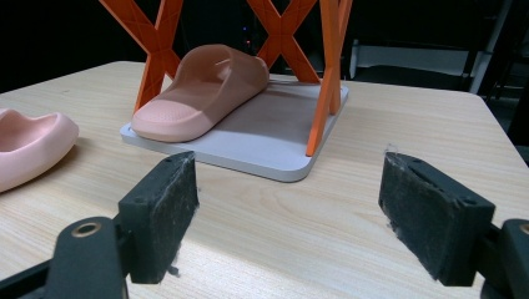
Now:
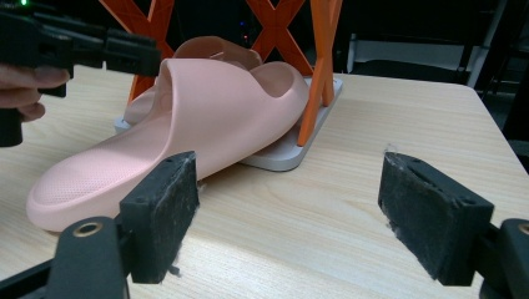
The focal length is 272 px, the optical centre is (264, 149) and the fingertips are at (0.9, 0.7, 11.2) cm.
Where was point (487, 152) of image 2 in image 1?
[495, 162]
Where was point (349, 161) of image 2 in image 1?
[359, 171]
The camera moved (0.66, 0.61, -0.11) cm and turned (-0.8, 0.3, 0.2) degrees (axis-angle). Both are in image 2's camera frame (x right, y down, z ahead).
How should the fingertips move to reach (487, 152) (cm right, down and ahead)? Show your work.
Match in image 1: (495, 162)
Lens distortion: small
With the camera's turn undone = (495, 162) rotated by (0.8, -0.3, -0.2) degrees = (492, 157)
Parallax in x = 492 - 487 = 5 px, too small to triangulate
Depth ≈ 27.2 cm
Right of the camera ≈ 22.6 cm
Down from the camera ≈ 0.3 cm
From the fingertips = (right, down, depth) - fingertips = (22.6, 0.3, 27.2) - (0.9, 0.7, 11.2) = (21.7, -0.4, 16.0) cm
Between the fingers? no
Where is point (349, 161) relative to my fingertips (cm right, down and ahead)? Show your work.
Match in image 1: (359, 171)
Lens distortion: small
With the camera's turn undone = (359, 171) rotated by (0.8, -0.3, -0.2) degrees = (357, 167)
Parallax in x = 357 - 349 = 8 px, too small to triangulate
Depth ≈ 26.7 cm
Right of the camera ≈ 8.5 cm
Down from the camera ≈ 1.2 cm
From the fingertips = (right, down, depth) - fingertips = (8.5, 1.2, 26.7) - (0.9, 0.7, 11.2) = (7.6, 0.5, 15.5) cm
Between the fingers? no
